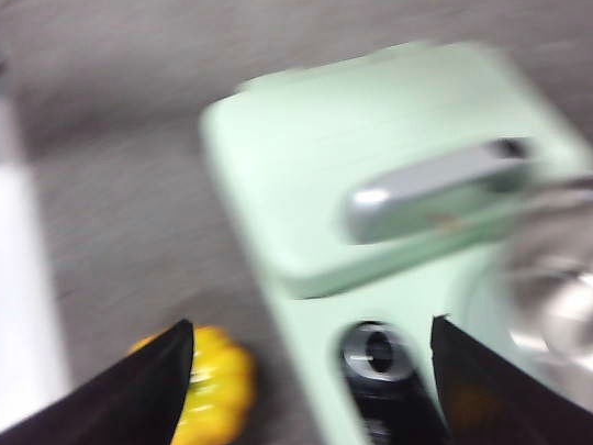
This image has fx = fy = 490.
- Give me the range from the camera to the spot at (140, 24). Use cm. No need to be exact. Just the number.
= 55
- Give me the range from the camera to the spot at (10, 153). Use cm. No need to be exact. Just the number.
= 45
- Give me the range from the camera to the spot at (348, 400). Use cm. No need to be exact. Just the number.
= 29
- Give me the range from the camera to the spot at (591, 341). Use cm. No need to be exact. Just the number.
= 30
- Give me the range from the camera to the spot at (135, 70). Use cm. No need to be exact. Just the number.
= 51
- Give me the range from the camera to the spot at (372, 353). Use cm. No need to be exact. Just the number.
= 29
